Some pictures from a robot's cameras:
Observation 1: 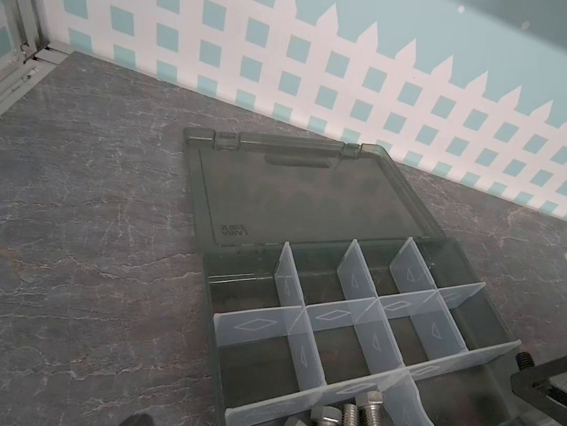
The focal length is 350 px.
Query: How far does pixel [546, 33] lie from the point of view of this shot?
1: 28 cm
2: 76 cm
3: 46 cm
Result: 3
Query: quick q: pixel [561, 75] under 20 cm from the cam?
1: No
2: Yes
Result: 1
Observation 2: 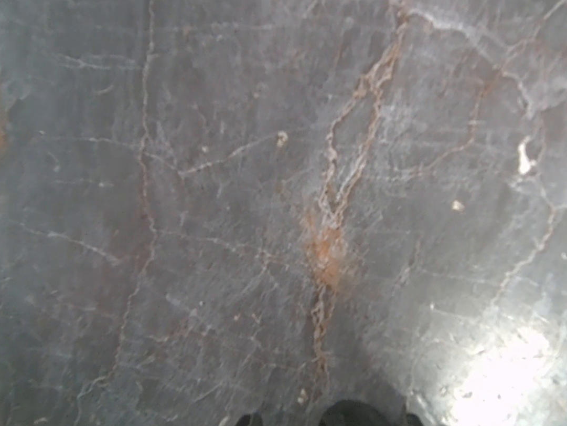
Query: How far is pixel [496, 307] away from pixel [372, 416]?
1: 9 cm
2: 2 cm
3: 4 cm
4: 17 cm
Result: 3
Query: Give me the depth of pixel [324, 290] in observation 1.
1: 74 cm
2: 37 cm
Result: 2
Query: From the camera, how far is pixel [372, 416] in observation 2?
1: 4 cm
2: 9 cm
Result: 2
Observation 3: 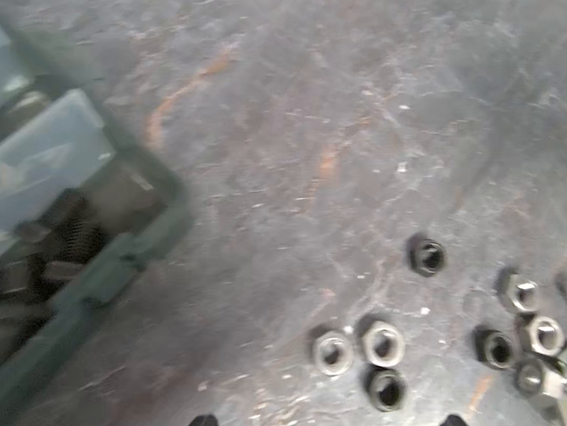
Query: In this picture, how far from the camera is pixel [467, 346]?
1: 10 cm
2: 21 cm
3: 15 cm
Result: 2
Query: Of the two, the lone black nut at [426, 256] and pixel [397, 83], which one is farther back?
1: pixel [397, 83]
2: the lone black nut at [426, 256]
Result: 1
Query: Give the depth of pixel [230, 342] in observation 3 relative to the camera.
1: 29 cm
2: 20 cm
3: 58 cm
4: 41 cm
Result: 2
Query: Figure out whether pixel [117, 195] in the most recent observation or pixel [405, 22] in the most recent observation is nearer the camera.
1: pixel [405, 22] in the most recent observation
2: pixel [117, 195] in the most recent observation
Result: 2
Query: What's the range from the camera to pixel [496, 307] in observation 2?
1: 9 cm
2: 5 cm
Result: 1
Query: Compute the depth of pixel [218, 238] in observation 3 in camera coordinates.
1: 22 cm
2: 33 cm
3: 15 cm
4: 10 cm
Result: 1
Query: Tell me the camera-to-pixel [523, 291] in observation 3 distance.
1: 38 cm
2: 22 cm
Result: 2
